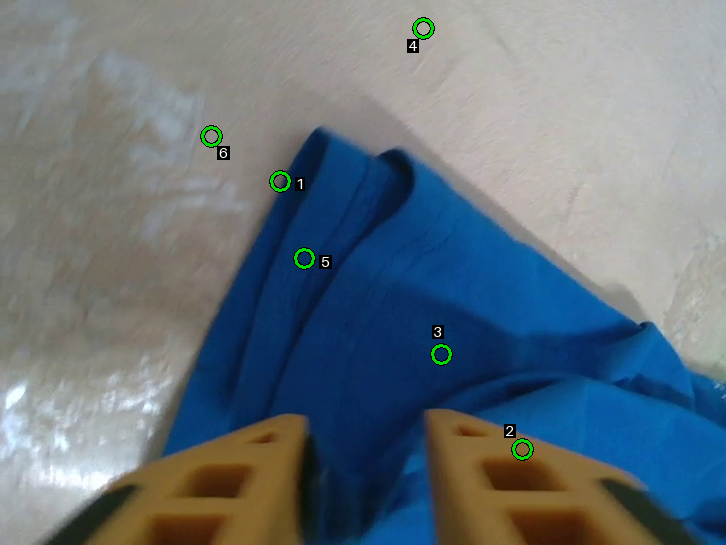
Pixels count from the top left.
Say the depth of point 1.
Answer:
11.5 cm.
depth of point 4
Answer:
12.8 cm.
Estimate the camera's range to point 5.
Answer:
11.7 cm.
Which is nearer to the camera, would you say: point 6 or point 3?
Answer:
Point 6.
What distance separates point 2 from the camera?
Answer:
7.2 cm.
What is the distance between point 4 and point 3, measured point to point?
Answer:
9.8 cm.
